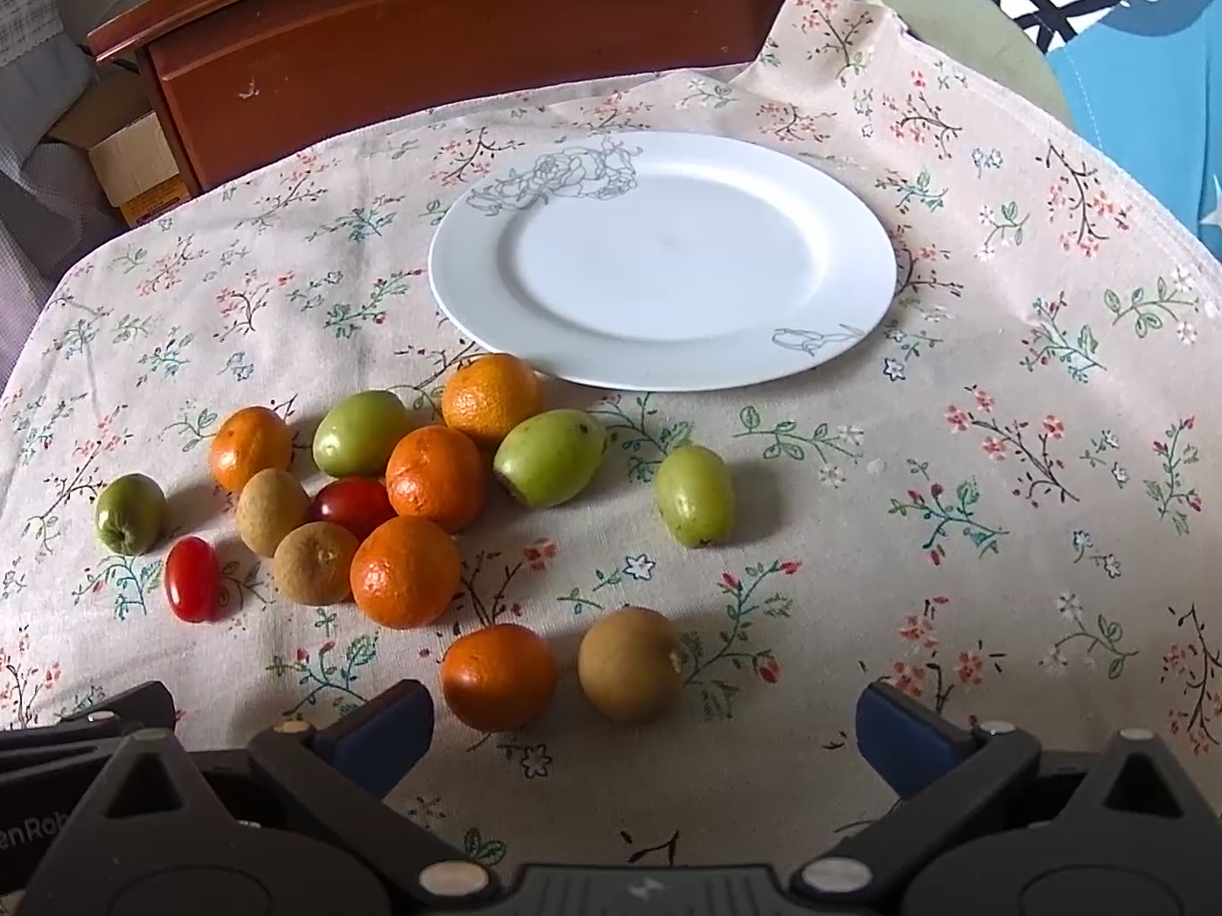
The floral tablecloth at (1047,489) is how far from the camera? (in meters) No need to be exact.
0.21 meters.

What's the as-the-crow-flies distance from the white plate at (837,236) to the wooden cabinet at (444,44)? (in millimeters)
276 millimeters.

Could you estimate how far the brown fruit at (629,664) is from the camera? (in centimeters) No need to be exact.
15 centimeters.

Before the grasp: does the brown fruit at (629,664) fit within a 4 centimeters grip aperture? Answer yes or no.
Yes.

